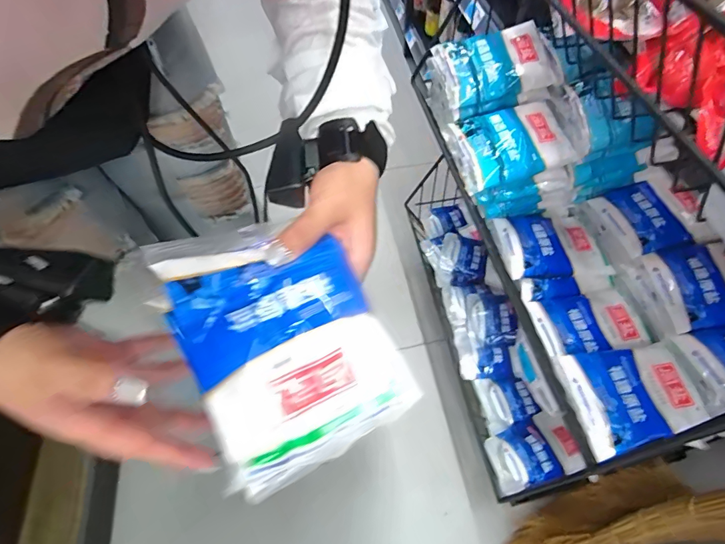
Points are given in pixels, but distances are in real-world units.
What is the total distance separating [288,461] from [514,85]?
537 millimetres

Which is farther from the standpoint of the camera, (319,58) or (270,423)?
(319,58)

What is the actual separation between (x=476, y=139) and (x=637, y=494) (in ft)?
1.903

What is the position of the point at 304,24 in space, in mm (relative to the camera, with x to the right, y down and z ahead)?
(-40, -182, 306)

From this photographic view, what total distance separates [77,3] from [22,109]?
0.227 ft

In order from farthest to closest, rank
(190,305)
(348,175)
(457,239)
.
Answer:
(457,239) > (348,175) > (190,305)

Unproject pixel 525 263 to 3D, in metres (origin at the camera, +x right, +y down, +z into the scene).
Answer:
(0.234, -0.013, 0.558)

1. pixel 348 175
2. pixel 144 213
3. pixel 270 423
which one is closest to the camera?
pixel 270 423

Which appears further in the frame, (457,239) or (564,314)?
(457,239)

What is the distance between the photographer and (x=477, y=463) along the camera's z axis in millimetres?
767

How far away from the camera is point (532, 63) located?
1.723 ft

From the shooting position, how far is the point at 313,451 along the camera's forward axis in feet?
0.806

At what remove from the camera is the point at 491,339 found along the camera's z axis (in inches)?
27.55

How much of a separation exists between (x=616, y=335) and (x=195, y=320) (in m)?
0.500

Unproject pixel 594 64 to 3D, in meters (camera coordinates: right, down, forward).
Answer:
(0.303, -0.271, 0.500)

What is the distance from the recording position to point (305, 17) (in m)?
0.304

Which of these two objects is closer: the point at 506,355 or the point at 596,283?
the point at 596,283

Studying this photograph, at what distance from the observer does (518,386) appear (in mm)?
665

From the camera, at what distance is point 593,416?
1.427 feet

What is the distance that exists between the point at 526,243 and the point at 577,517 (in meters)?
0.475

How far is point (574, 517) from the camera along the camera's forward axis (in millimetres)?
651

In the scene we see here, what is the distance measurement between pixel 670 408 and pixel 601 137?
33.7 centimetres

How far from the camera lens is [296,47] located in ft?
1.030
